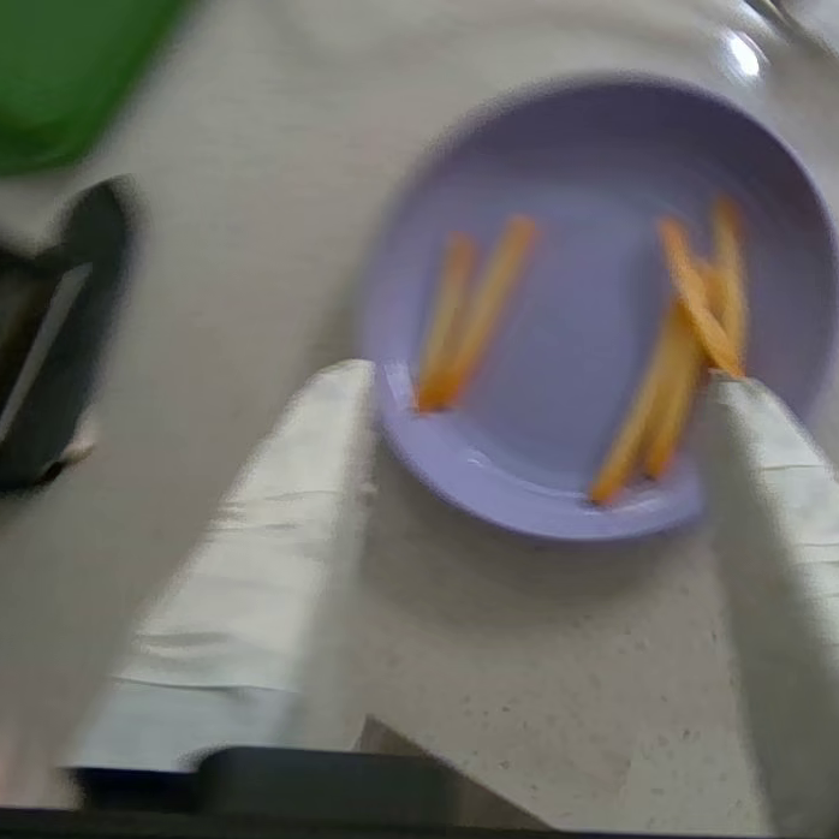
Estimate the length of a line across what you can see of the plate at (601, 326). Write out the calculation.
Physical size ≈ 18.8 cm
Edges: (601, 81), (601, 539)
Size in the image = 539 - 81 = 458 px
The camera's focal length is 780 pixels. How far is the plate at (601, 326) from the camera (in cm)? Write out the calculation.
Depth = focal length * physical size / size in the image = 780 * 18.8 / 458 = 32.0 cm
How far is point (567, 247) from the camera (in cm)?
33.9
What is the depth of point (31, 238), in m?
0.425
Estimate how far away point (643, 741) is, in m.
0.304
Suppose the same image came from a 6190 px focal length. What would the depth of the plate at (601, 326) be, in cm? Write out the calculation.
Depth = focal length * physical size / size in the image = 6190 * 18.8 / 458 = 254.1 cm
